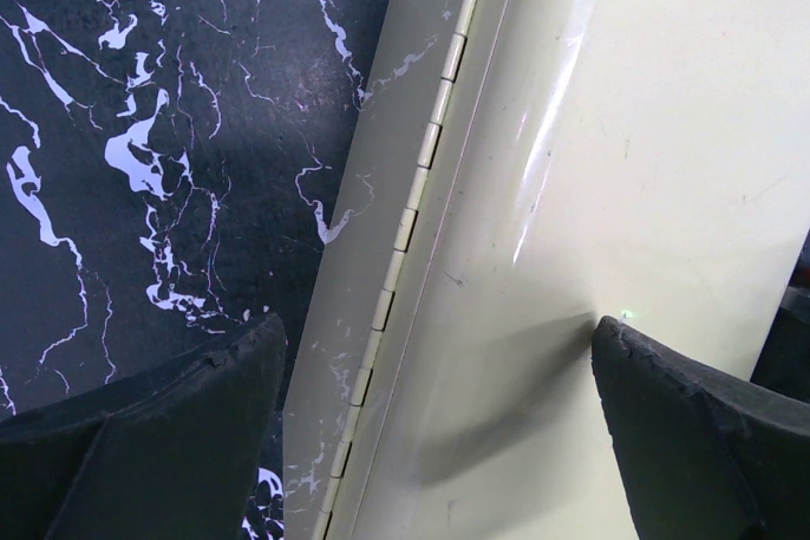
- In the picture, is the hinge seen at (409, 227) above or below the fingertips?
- Above
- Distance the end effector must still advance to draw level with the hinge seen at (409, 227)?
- 2 centimeters
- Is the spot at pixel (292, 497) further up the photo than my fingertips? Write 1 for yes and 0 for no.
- 0
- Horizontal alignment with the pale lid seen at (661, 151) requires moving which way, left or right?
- Right
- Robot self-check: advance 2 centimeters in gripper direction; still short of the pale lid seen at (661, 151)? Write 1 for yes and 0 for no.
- 1
